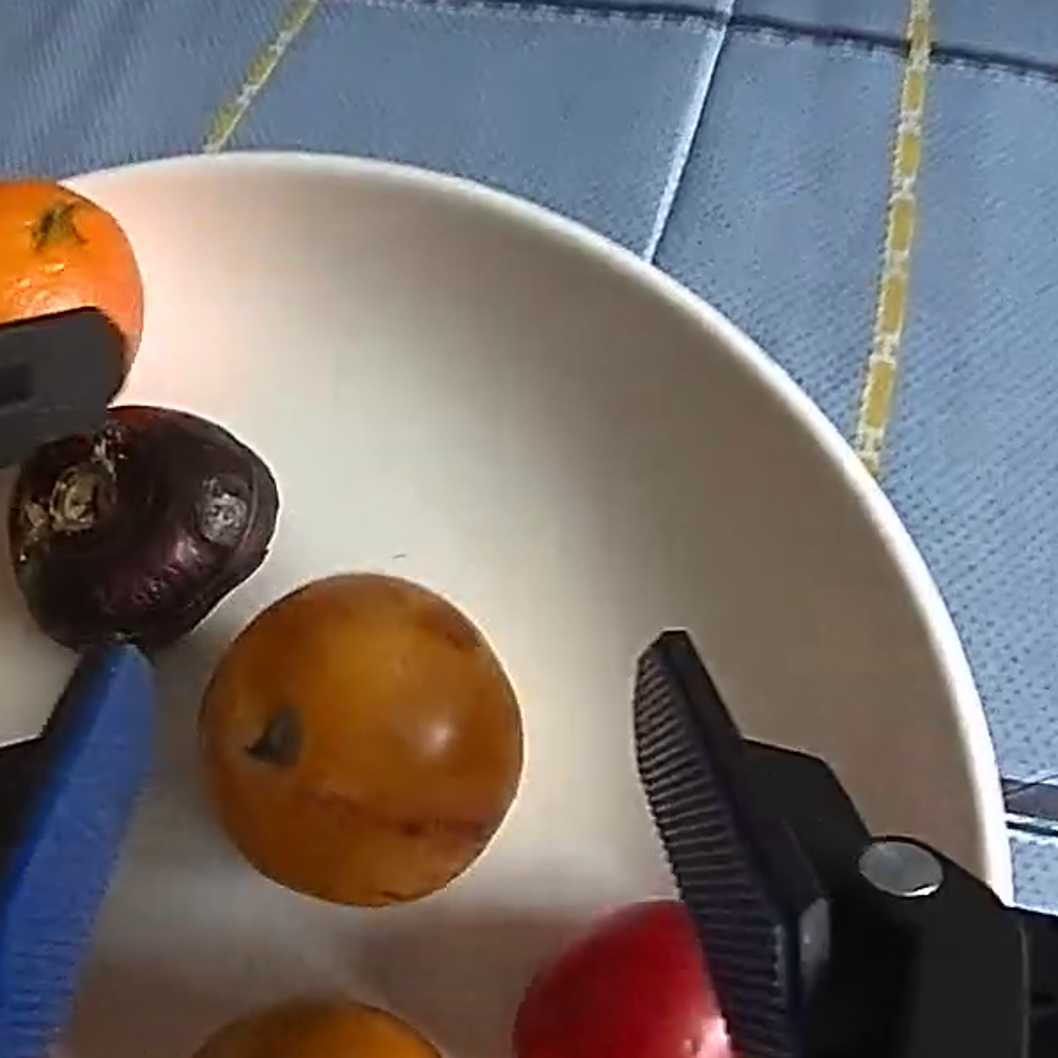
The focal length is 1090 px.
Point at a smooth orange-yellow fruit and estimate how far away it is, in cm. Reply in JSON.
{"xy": [360, 738], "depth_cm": 11.9}
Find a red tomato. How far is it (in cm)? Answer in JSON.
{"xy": [631, 1026], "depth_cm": 10.8}
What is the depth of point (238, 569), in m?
0.171
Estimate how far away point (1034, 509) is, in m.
0.165
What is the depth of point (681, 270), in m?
0.209
